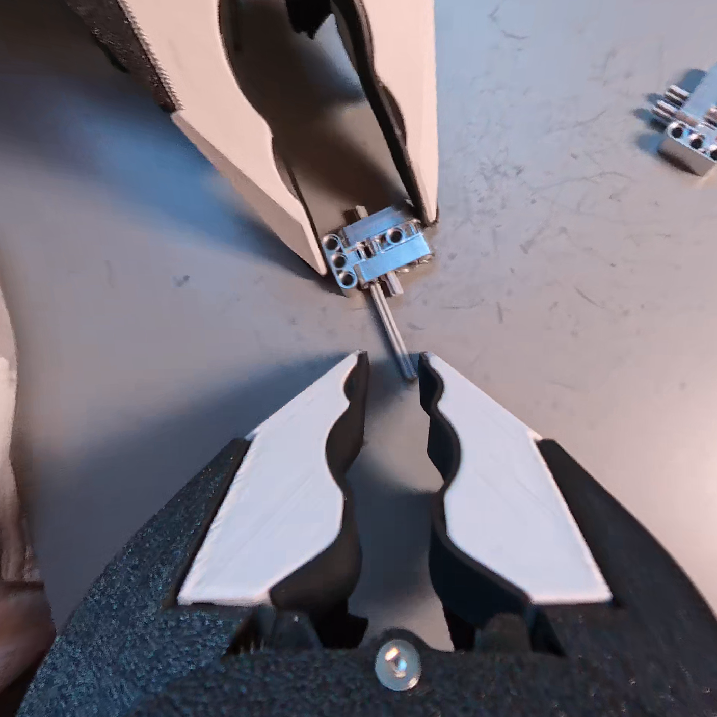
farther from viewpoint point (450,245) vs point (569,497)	point (450,245)
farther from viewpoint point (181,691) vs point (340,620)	point (340,620)
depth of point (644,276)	0.147 m
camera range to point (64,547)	0.163 m
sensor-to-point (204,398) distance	0.167 m
